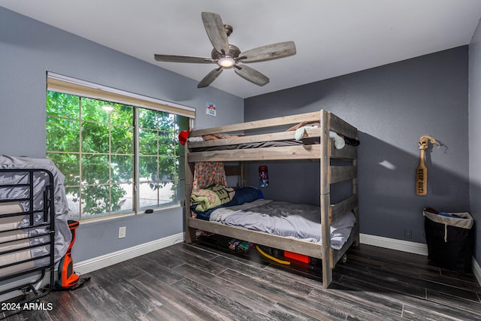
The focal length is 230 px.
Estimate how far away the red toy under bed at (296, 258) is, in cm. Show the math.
Edge pixels: (283, 253), (310, 260)
Actual span: about 30.3 cm
Span in pixels = sqrt((310 - 283)^2 + (260 - 253)^2) = 28 px
Depth = focal length * actual span / span in pixels = 230 * 30.3 / 28 = 248.9 cm
